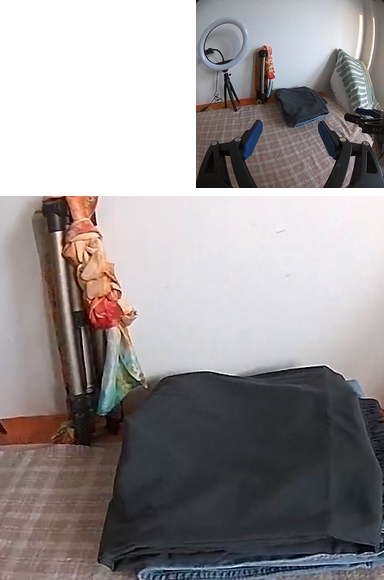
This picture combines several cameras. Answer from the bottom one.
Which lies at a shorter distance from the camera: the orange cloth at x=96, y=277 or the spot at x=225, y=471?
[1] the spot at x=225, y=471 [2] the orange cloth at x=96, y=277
1
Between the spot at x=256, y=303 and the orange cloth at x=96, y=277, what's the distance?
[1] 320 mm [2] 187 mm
2
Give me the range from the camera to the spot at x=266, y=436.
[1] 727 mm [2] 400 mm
2
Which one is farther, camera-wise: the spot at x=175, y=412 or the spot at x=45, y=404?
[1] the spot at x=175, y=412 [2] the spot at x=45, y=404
2
